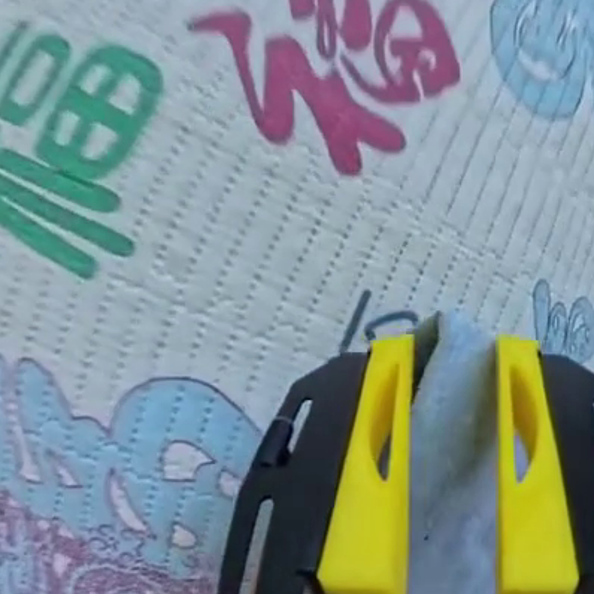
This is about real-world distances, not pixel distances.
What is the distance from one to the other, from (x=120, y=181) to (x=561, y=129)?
0.22 metres

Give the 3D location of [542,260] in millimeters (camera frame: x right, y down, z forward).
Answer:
(127, -22, 191)

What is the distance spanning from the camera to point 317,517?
72mm

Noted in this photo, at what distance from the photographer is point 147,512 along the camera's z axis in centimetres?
15.9

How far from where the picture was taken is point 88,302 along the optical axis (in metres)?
0.15

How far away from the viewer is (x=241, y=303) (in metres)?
0.17

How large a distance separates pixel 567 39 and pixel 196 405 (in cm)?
28.0

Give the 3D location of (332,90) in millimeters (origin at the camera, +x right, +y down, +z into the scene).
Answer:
(10, -86, 166)

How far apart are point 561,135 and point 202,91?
0.608 ft

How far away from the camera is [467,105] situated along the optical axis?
0.18 meters

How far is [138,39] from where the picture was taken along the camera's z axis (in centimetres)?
15.1

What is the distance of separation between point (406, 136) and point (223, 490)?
0.17 m

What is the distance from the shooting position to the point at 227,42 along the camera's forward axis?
0.16 metres

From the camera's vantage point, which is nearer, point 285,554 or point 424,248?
point 285,554

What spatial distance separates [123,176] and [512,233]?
176 millimetres

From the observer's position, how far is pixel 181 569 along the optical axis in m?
0.16

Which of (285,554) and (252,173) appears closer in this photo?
(285,554)

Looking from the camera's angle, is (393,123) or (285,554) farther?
(393,123)

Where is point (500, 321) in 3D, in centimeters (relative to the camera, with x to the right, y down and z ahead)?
(9.9, 1.1, 18.7)

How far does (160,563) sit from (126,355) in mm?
89

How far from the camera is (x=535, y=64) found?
0.608ft
